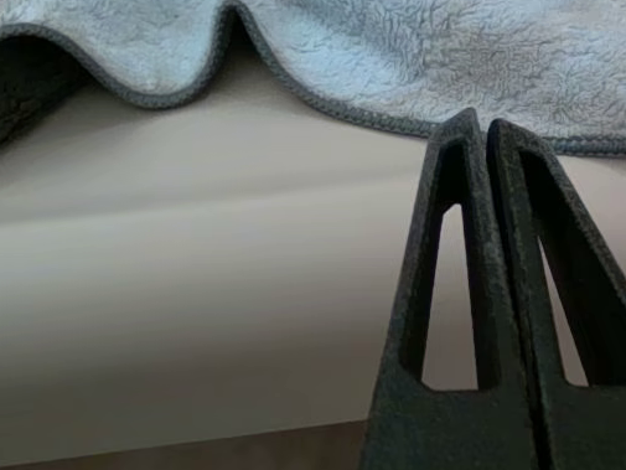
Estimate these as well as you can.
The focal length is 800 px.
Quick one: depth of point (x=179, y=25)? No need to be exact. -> Estimated at 27 cm.
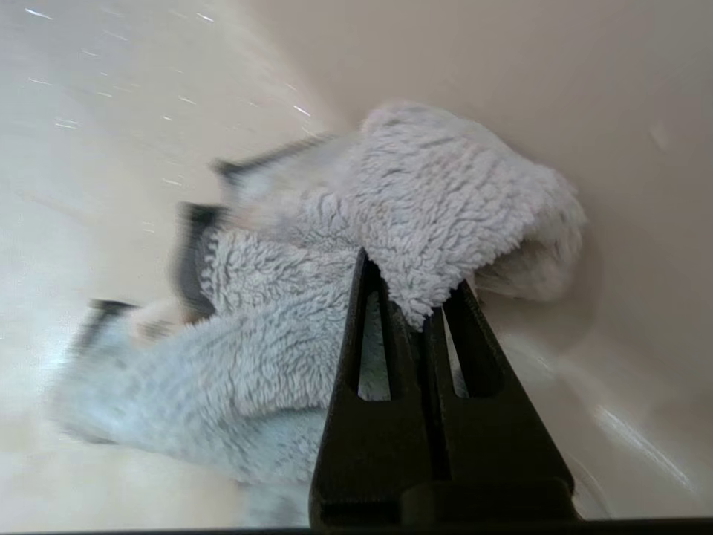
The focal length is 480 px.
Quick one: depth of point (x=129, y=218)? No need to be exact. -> Estimated at 19 cm.
